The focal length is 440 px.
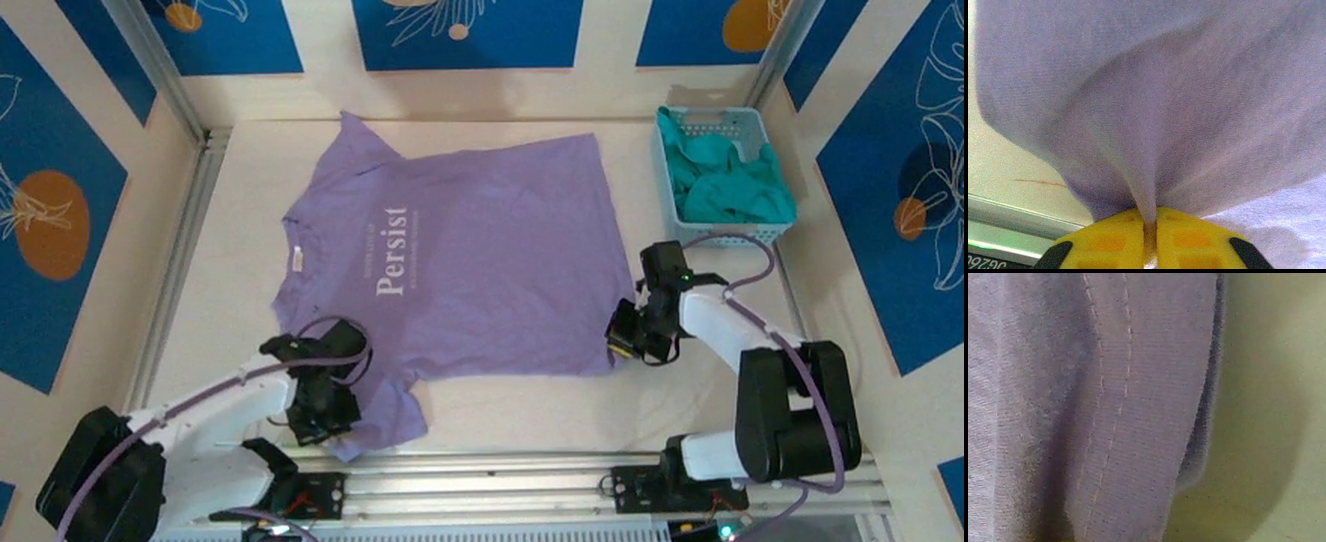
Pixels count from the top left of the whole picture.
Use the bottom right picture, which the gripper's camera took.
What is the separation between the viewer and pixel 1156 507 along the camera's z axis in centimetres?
7.6

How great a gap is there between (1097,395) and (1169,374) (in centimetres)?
1.5

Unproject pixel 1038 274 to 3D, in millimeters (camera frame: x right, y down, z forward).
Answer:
(-20, -24, 78)

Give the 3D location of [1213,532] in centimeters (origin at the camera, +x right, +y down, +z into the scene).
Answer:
(1.4, 2.7, 9.8)

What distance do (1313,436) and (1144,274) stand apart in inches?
1.66

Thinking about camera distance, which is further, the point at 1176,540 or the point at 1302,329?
the point at 1176,540

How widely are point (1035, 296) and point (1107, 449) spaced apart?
0.031 meters

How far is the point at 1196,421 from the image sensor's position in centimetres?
8.2

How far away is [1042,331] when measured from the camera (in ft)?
0.267

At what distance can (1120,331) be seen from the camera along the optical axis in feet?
0.250

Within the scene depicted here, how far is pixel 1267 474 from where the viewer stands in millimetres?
89

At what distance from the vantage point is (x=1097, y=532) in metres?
0.076

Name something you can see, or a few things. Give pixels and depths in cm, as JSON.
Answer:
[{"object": "double-stitched hem", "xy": [1101, 362], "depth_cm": 8.1}]

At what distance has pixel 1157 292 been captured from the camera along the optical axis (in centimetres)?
7.2

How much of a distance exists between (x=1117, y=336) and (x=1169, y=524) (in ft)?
0.150

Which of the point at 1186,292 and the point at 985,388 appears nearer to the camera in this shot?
the point at 1186,292

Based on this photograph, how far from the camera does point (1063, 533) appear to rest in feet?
0.331
